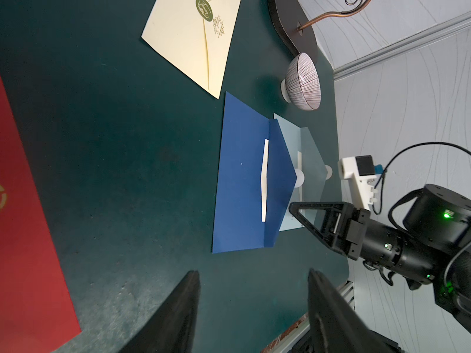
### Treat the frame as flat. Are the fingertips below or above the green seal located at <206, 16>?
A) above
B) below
B

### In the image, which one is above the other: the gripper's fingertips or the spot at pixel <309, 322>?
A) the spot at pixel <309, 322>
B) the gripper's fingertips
B

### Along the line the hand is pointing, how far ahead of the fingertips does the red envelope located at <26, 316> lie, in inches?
0.6 in

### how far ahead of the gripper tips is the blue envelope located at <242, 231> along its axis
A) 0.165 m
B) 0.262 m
A

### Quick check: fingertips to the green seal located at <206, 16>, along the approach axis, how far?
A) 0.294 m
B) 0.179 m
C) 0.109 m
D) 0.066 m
A

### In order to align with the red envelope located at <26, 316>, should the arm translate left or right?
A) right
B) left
B

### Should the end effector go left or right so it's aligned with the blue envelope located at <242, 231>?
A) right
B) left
B

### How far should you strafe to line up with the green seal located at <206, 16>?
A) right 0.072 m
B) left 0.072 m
B

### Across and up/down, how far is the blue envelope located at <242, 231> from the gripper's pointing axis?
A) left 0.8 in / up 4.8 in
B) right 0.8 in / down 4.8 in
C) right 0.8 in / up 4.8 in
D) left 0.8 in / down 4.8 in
D

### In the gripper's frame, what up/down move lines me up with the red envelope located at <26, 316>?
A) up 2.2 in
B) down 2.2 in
B

